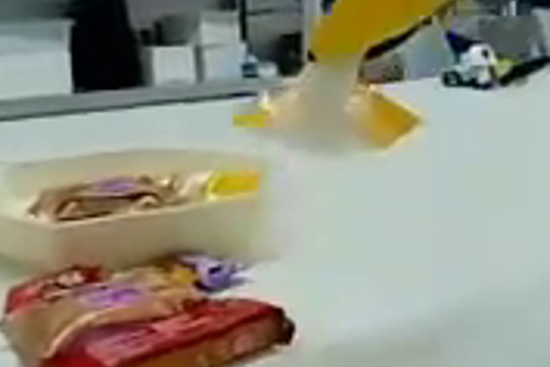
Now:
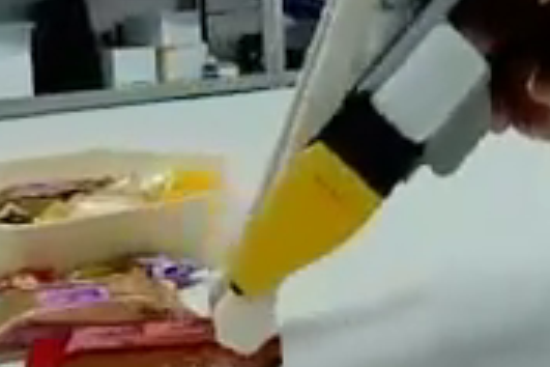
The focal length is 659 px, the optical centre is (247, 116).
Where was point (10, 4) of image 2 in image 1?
[50, 2]
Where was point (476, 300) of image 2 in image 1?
[520, 304]
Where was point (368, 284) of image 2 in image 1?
[412, 287]
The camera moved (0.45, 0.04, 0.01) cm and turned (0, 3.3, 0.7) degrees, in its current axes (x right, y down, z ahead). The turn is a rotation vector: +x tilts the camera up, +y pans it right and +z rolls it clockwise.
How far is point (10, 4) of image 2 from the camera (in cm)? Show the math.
Same point in image 1: (50, 2)
Lens distortion: too large to triangulate
Depth ≈ 269.4 cm
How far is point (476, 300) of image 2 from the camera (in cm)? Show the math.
Same point in image 1: (520, 304)
Lens distortion: too large to triangulate
Depth ≈ 26.2 cm
